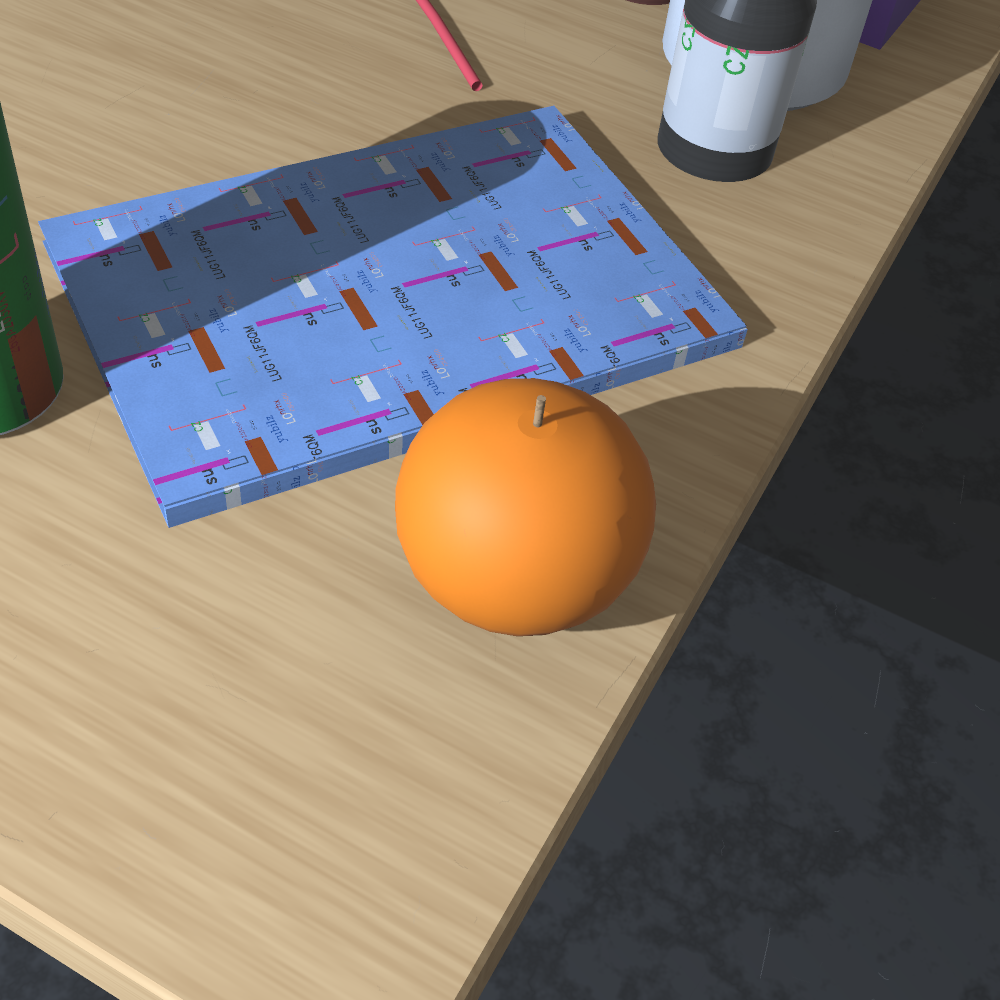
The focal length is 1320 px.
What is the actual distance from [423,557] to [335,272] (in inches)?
6.38

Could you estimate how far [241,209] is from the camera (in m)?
0.51

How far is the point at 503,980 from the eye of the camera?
44.45 inches

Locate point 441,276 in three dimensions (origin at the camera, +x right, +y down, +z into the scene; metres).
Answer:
(-0.022, -0.084, 0.498)

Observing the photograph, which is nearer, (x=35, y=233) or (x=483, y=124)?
(x=35, y=233)

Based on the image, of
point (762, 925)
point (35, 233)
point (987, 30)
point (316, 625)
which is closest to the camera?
point (316, 625)

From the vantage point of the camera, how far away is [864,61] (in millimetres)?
642

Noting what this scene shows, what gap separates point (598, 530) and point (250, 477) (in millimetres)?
126

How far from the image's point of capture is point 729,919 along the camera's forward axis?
3.874 feet

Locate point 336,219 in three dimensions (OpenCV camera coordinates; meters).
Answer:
(-0.064, -0.109, 0.515)

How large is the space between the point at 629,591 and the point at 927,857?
93.8 cm

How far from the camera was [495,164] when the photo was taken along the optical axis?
0.55m

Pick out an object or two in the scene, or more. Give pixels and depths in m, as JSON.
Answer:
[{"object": "book", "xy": [370, 301], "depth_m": 0.486}]

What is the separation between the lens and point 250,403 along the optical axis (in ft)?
1.47

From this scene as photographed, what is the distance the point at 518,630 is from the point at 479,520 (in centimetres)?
4.0

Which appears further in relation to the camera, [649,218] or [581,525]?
[649,218]

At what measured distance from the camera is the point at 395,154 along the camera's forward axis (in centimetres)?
54.5

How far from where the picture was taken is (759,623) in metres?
1.39
